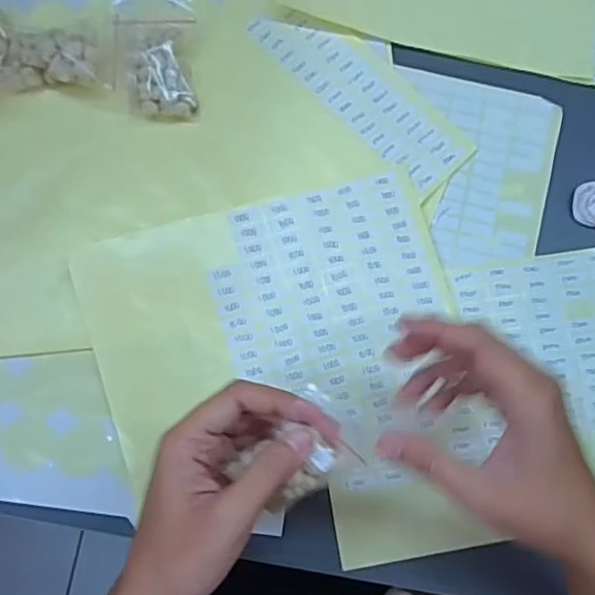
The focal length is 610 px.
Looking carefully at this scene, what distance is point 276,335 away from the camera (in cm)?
35.9

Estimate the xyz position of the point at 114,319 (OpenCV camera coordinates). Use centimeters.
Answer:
(-10.3, 1.4, 35.7)

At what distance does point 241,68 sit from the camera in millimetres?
410

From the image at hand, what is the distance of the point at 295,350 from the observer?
358 mm

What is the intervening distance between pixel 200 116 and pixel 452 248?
176 millimetres

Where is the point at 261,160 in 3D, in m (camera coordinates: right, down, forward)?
(-0.021, -0.082, 0.391)

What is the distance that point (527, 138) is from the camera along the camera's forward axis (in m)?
0.400

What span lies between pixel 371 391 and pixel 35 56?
0.918ft

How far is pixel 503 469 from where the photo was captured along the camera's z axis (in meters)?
0.260

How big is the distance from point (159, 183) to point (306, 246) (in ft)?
0.316

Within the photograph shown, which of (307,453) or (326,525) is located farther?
(326,525)

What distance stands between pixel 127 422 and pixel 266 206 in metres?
0.150

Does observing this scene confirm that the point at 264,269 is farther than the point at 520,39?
No

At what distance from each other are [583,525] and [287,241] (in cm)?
22.1

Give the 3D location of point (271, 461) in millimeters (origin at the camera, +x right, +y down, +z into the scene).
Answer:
(-11, 71, 257)

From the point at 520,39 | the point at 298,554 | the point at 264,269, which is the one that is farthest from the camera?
the point at 520,39

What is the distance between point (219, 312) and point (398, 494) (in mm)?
148

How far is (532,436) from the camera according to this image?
256 millimetres

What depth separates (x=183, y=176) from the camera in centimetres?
38.6

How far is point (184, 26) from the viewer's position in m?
0.406

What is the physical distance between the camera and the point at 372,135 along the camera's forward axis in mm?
397

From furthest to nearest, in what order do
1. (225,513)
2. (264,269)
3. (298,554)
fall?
(264,269), (298,554), (225,513)

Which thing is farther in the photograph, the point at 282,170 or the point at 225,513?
the point at 282,170
